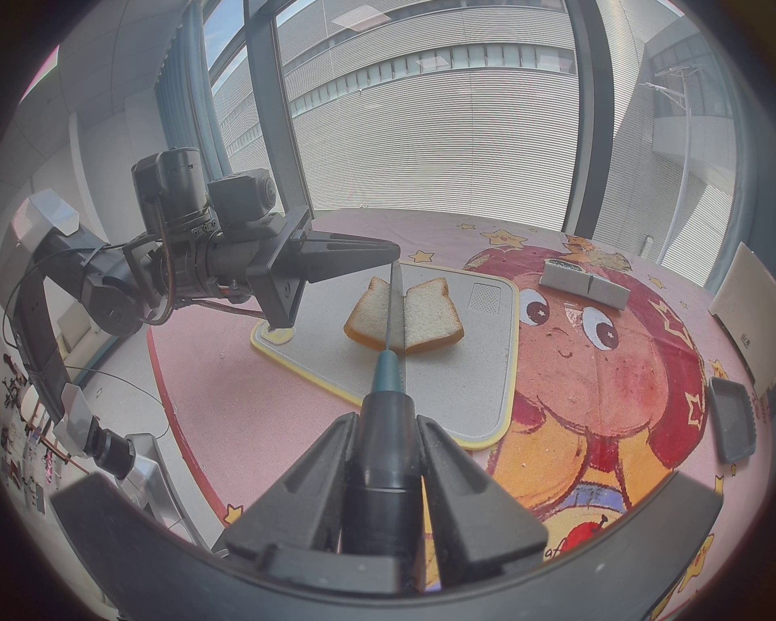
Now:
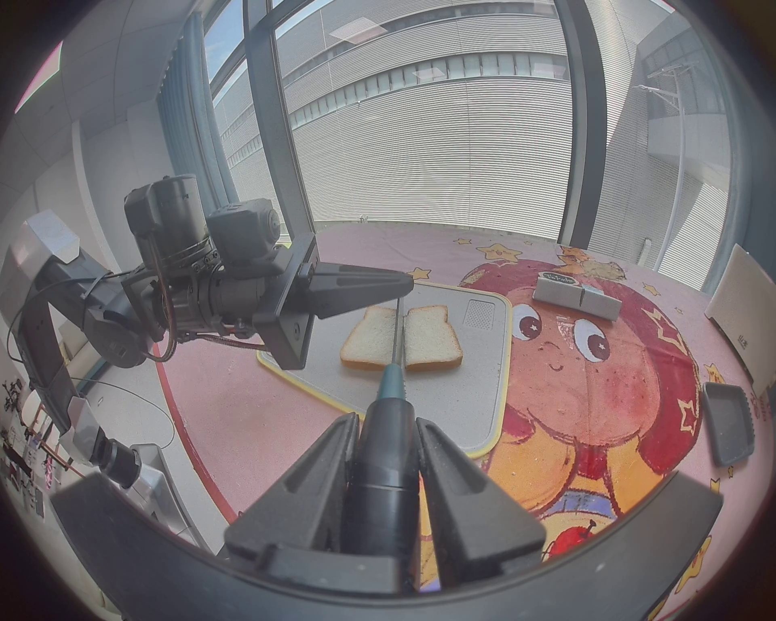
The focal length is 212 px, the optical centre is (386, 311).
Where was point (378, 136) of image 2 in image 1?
[379, 124]
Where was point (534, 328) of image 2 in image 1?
[541, 313]
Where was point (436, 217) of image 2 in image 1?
[438, 206]
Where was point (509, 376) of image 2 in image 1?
[517, 362]
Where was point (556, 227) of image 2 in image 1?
[558, 221]
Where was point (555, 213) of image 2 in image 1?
[558, 206]
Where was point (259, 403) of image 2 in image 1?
[251, 388]
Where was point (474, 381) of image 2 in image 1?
[481, 365]
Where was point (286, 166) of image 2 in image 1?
[286, 154]
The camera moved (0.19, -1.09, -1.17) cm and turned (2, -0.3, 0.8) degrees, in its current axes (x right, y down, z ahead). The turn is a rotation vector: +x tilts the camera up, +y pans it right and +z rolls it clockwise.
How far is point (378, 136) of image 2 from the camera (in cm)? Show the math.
Same point in image 1: (379, 124)
Lens distortion: too large to triangulate
Depth by eye ≈ 75.4 cm
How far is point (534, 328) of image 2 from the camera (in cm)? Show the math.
Same point in image 1: (541, 313)
Lens distortion: too large to triangulate
Depth by eye ≈ 19.8 cm
